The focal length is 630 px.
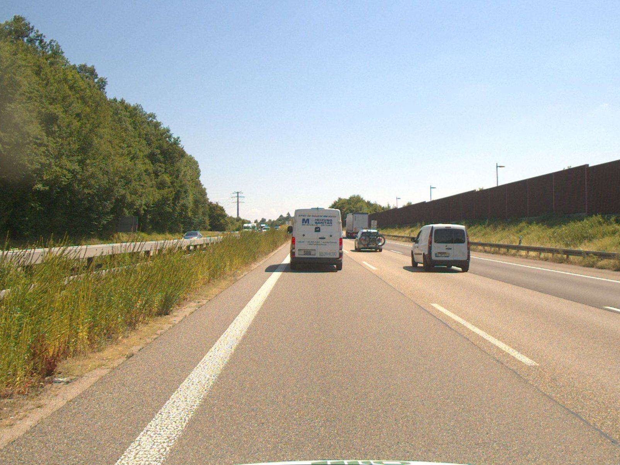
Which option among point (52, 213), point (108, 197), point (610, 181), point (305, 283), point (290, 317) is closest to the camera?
point (290, 317)

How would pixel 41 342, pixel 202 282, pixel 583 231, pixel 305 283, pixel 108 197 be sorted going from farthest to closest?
pixel 108 197 > pixel 583 231 > pixel 305 283 > pixel 202 282 > pixel 41 342

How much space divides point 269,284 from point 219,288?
1688mm

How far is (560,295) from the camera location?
1535 centimetres

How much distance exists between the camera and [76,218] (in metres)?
69.3

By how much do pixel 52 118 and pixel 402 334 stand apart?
5278 cm

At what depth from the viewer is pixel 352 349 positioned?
8137 mm

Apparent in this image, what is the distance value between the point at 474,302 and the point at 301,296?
3.86 m

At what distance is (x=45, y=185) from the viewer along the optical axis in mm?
54122

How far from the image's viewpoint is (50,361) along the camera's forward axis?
6.66 metres

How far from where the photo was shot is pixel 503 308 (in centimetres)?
1253

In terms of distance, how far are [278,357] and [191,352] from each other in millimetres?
1117

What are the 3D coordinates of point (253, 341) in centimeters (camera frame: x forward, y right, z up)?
(867, -78, -143)

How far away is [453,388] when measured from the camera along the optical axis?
20.0 ft

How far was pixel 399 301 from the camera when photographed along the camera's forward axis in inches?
537

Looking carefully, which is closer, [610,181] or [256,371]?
[256,371]

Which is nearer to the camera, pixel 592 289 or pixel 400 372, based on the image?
pixel 400 372

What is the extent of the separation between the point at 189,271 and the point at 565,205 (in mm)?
43826

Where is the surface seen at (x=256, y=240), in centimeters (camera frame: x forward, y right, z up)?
(3451, -295, -40)

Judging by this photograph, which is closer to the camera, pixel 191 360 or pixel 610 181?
pixel 191 360

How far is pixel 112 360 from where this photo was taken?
24.7ft

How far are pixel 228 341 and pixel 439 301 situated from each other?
6470 mm

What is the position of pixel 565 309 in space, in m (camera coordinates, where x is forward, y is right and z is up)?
(12.60, 5.20, -1.49)
